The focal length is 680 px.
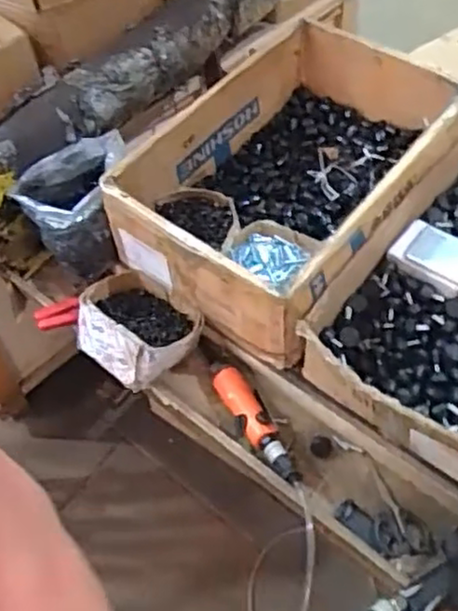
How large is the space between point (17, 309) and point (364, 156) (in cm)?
65.6

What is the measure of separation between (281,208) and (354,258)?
0.255 m

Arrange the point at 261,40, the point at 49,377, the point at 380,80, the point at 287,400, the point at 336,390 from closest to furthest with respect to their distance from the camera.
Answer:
the point at 336,390, the point at 287,400, the point at 380,80, the point at 261,40, the point at 49,377

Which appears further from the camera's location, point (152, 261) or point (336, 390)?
point (152, 261)

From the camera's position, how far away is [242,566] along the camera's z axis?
150.1 cm

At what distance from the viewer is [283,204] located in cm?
114.6

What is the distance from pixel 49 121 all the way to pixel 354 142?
0.540 m

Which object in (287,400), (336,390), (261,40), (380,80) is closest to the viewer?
(336,390)

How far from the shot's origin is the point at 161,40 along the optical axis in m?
1.172

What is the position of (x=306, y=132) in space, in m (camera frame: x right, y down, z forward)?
(0.145, -0.320, 1.234)

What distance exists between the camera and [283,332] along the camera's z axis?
92.6 centimetres

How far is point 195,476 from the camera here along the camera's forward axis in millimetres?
1610

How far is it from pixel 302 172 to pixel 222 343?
0.352 meters

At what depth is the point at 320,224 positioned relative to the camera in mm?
1100

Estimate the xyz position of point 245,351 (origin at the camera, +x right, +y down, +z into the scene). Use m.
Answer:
(0.024, 0.066, 1.013)

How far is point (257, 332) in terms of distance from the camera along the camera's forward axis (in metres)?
0.952

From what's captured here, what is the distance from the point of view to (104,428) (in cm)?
169.1

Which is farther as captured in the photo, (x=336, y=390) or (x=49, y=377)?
(x=49, y=377)

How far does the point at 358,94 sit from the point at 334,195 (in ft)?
0.706

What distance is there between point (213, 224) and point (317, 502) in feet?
1.413

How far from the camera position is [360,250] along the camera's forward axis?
36.56 inches

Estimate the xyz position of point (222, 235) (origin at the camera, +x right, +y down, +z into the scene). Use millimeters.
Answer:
(-9, -110, 1049)

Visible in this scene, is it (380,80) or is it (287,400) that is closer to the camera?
(287,400)
